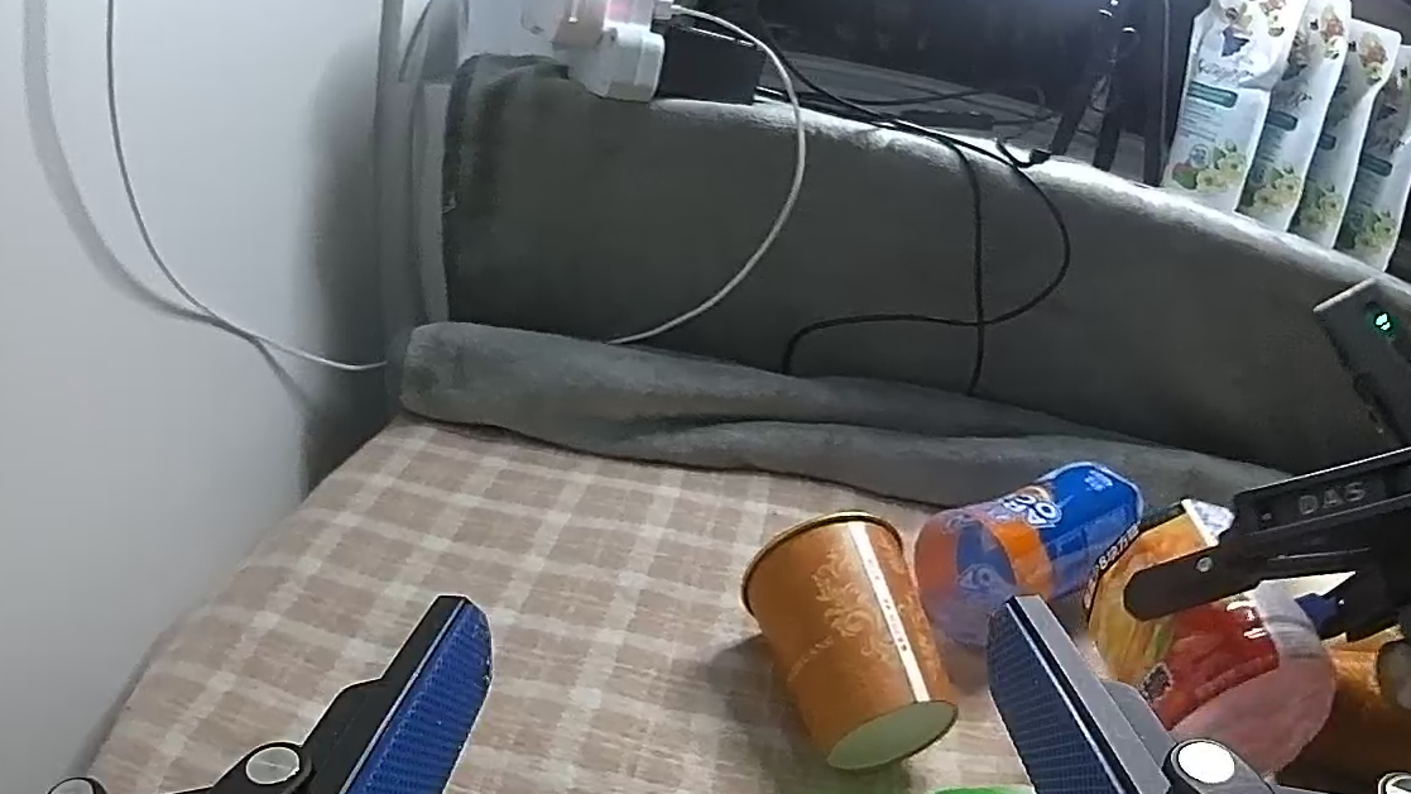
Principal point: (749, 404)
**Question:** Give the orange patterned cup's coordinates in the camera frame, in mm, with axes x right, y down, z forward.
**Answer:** (35, 75, 277)

